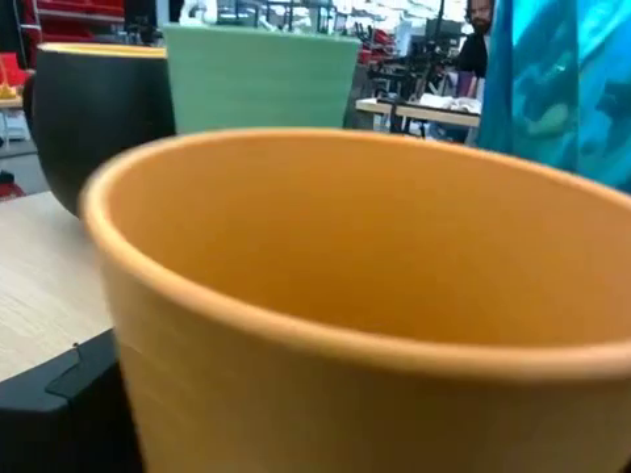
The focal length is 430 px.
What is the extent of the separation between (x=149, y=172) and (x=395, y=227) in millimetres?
54

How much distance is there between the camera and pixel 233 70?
0.512 feet

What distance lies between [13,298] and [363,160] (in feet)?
0.606

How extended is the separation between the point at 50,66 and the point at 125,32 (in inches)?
179.11

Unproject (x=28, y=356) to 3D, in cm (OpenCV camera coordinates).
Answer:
(-11.1, 4.7, 15.7)

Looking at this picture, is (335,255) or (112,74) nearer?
(335,255)

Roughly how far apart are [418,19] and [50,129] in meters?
4.036

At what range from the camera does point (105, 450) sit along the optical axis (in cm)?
6.6

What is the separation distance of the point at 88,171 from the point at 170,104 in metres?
0.060

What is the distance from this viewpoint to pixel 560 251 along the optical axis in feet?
0.255

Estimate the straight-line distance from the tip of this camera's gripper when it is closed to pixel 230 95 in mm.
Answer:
96

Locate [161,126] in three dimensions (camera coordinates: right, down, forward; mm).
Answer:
(-87, -62, 233)

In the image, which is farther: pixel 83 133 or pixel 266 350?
pixel 83 133

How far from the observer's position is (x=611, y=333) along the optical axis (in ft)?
0.221

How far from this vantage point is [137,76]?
0.220 meters

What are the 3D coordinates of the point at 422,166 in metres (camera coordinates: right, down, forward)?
(0.023, -0.015, 0.092)

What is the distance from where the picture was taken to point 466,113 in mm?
2279

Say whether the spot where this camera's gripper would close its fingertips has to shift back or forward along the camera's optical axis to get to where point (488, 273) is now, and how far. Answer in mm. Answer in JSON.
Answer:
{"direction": "back", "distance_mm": 20}

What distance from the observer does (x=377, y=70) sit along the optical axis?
2832mm

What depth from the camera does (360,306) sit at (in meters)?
0.102

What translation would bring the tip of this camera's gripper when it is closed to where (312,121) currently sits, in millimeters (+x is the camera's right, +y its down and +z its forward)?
(-6, -66, 64)

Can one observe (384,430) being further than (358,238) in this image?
No

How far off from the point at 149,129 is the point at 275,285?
0.173m

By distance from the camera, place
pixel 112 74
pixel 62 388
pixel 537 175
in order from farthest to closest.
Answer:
pixel 112 74, pixel 537 175, pixel 62 388

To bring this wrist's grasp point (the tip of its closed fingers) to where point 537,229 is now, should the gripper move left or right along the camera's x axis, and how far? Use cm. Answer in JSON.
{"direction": "right", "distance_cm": 3.7}

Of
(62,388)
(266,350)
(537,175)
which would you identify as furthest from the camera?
(537,175)

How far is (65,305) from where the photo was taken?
0.189 meters
